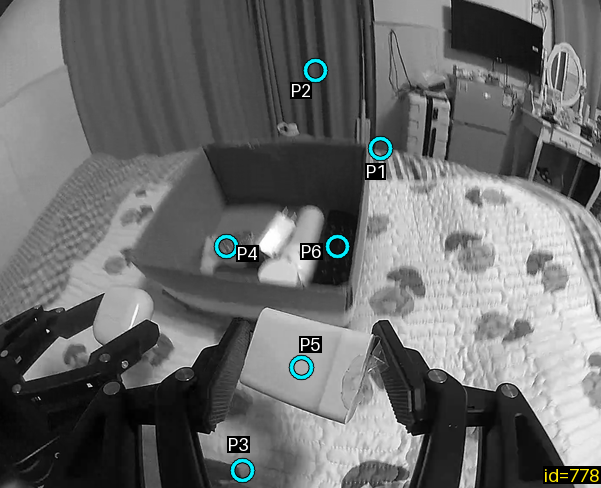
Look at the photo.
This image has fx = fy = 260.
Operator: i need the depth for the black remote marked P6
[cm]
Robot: 30.6 cm
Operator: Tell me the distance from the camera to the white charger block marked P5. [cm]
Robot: 9.8 cm
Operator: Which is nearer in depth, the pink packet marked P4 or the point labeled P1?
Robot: the pink packet marked P4
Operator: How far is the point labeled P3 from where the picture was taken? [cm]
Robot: 14.6 cm
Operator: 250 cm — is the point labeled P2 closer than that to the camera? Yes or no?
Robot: yes
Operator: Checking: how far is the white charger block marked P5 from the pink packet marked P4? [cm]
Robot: 26.7 cm
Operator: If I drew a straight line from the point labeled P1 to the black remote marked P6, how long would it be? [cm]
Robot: 197.3 cm
